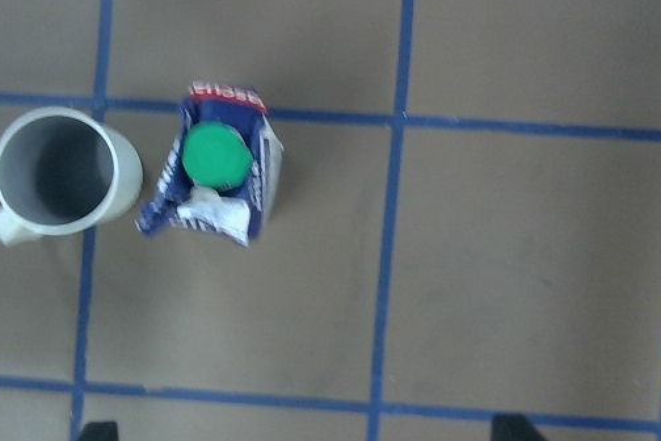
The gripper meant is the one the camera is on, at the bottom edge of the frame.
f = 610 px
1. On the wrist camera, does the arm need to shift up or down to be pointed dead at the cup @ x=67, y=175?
up
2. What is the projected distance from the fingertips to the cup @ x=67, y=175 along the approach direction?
34.1 centimeters
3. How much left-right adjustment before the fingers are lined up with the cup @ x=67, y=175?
left: 16.5 centimeters
